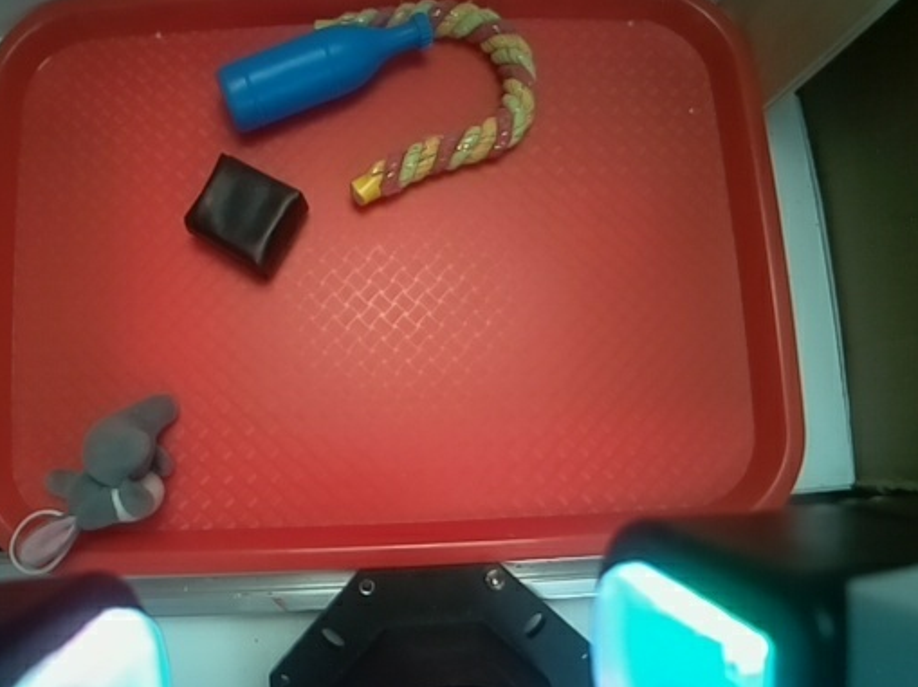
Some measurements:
Give me the depth of the red tray. Use cm. 29.8 centimetres
Looking at the picture, what's the actual width of the blue bottle (cm)? 3.3 centimetres
What does the blue bottle measure lengthwise (cm)? 11.1 centimetres
Looking at this photo, what's the depth of the blue bottle (cm)? 28.4 centimetres
how far away is the red tray located at (559,408) from the blue bottle located at (312,71)
Use cm. 20.6 centimetres
